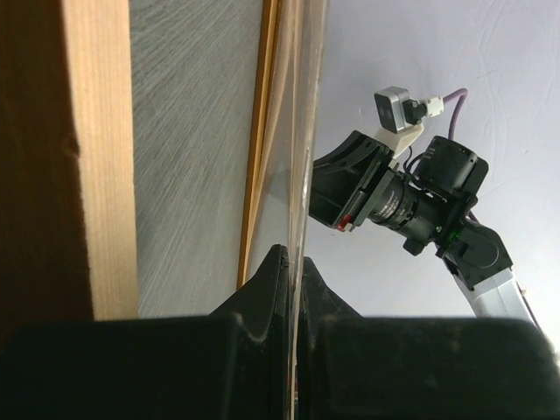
### Distance, the spot at pixel <545, 217> to the spot at pixel <207, 38> in cm? Number only.
65.2

### Could you figure out which of the spot at pixel <207, 38> and the spot at pixel <207, 247> is farther away?
spot at pixel <207, 247>

### Can you tell me whether the spot at pixel <554, 161> or the spot at pixel <224, 240> is closer to the camera?
spot at pixel <224, 240>

### How far is the spot at pixel <234, 107> from me, looking through this camera in cm? Number only.
25.5

### What's the depth to the spot at pixel <51, 168> in cm? Number only.
4.5

### Give me the depth of the spot at pixel <545, 217>. (Unit: cm) Number only.
60.2

### Give the 3D distance separating the spot at pixel <234, 107> and the spot at pixel <207, 247>. (Unit: cm) Number only.
9.5

### Distance between the spot at pixel <51, 168> and the spot at pixel <224, 240> please
(Unit: cm) Number only.
25.0

